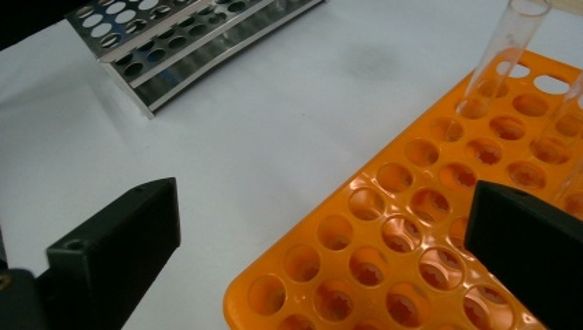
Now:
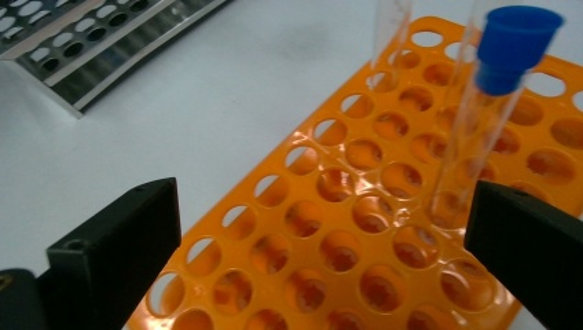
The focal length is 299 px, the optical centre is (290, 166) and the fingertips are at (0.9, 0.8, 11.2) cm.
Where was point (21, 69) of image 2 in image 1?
[114, 71]
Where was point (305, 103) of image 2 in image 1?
[375, 122]
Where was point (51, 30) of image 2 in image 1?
[143, 38]
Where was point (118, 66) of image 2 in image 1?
[191, 73]
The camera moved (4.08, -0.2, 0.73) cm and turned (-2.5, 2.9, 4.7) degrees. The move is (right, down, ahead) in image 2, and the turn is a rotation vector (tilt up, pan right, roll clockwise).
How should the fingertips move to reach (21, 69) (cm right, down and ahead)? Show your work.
Match in image 1: (114, 71)
Lens distortion: small
With the camera's turn undone = (114, 71) rotated by (2.5, -2.9, -4.7) degrees = (82, 69)
Shift in x = 82 - 21 = 61 px
Pixels from centre = 82 - 290 = -208 px
Depth = (focal length * move right - pixels from centre * move ahead) / shift = (299 * 4.08 - (-208) * 0.73) / 61 = (1219.92 - (-151.84)) / 61 = 1371.76 / 61 = 22.5 cm
Right of the camera ~ -20.4 cm
Down from the camera ~ -7.3 cm
Offset = (right, down, depth) - fingertips = (-20.4, -7.3, 22.5) - (0.9, 0.8, 11.2) = (-21.3, -8.1, 11.3) cm
Would closing now pinch that exact spot? no
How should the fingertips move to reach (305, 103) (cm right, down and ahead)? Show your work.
Match in image 1: (375, 122)
Lens distortion: small
With the camera's turn undone = (375, 122) rotated by (2.5, -2.9, -4.7) degrees = (355, 103)
Shift in x = 355 - 305 = 50 px
Pixels from centre = 355 - 290 = 65 px
Depth = (focal length * move right - pixels from centre * move ahead) / shift = (299 * 4.08 - 65 * 0.73) / 50 = (1219.92 - 47.45) / 50 = 1172.47 / 50 = 23.4 cm
Right of the camera = (x - centre x) * depth / focal length = (305 - 290) * 23.4 / 299 = 1.2 cm
Down from the camera = (y - centre y) * depth / focal length = (103 - 166) * 23.4 / 299 = -4.9 cm
Offset = (right, down, depth) - fingertips = (1.2, -4.9, 23.4) - (0.9, 0.8, 11.2) = (0.3, -5.7, 12.2) cm
Would closing now pinch that exact spot? no
